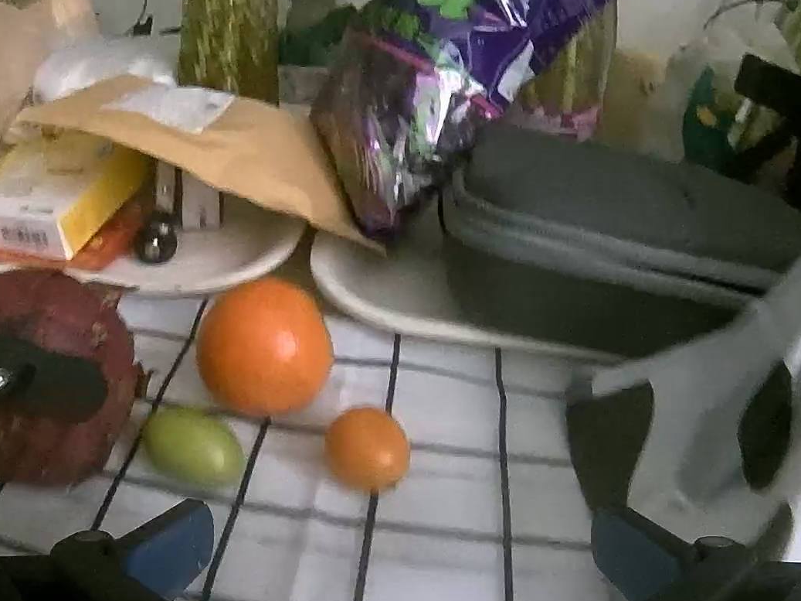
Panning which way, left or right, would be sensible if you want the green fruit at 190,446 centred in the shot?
left
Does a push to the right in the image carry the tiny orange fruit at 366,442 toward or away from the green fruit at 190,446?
away from
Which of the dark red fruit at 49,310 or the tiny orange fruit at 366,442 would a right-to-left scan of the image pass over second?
the dark red fruit
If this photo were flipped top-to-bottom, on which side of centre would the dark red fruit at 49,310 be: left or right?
left
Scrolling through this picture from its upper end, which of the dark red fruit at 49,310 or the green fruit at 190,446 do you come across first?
the dark red fruit
